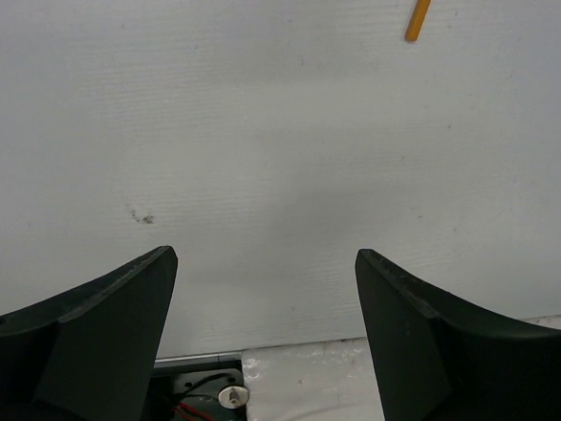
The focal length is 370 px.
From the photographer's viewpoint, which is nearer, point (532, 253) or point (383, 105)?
point (383, 105)

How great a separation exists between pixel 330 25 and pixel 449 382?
0.740ft

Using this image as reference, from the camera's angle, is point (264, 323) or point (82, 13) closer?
point (82, 13)

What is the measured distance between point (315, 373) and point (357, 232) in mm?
153

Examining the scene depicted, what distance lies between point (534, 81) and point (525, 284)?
0.599 feet

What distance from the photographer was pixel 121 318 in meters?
0.099

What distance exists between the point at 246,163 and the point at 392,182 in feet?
0.368

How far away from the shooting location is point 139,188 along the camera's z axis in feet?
0.876

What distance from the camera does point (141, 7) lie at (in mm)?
222

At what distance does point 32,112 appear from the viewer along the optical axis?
23.9cm

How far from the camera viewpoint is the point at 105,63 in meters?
0.232

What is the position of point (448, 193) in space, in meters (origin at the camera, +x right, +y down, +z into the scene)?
(0.133, -0.013, 0.295)

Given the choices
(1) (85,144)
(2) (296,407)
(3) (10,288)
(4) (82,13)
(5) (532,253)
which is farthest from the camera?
(2) (296,407)

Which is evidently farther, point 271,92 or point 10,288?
point 10,288

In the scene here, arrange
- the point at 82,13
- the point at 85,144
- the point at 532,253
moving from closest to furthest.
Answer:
the point at 82,13 < the point at 85,144 < the point at 532,253

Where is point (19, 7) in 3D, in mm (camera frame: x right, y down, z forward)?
(-152, -118, 216)

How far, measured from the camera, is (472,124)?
0.274 metres

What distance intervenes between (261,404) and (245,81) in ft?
0.985

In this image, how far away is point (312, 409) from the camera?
0.376 metres

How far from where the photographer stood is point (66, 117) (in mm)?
242

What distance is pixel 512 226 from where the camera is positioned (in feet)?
1.031

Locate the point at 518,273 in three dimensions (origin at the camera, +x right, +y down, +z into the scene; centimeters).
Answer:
(21.5, 5.7, 33.5)

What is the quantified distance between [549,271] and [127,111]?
14.90 inches
